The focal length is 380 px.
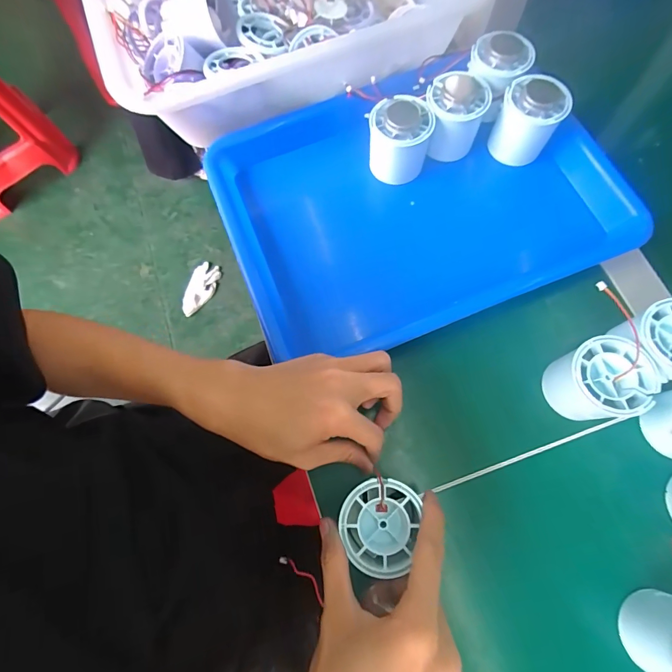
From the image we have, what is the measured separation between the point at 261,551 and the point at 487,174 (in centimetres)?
44.2

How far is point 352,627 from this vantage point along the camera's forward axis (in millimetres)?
199

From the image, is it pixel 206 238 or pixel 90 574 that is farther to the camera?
pixel 206 238

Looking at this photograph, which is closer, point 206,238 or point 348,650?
point 348,650

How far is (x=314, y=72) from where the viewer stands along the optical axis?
1.067 ft

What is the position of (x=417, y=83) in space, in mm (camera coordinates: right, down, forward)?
(80, -248, 374)

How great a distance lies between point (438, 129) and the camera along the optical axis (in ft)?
1.115

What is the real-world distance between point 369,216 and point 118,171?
1.196 m

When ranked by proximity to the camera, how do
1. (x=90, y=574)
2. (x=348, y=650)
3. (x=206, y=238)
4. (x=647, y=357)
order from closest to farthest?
(x=348, y=650)
(x=90, y=574)
(x=647, y=357)
(x=206, y=238)

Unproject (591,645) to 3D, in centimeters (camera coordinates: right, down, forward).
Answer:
(19.1, 23.1, 28.4)

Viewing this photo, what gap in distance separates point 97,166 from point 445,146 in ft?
4.450

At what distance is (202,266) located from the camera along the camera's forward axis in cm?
116.8

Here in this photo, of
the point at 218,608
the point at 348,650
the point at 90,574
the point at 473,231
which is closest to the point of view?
the point at 348,650

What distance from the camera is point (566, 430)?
0.976 feet

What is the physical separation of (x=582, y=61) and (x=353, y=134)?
40.9 cm

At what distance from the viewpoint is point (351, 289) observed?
0.524 m

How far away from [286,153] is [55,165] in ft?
4.002

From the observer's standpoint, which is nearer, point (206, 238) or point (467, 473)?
point (467, 473)

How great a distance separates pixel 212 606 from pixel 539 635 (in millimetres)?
258

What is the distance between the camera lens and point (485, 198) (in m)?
0.427

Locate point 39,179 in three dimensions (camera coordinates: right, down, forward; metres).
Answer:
(-0.939, -0.497, 1.204)

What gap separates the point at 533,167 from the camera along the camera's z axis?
0.383 m

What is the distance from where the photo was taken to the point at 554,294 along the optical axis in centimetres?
34.6
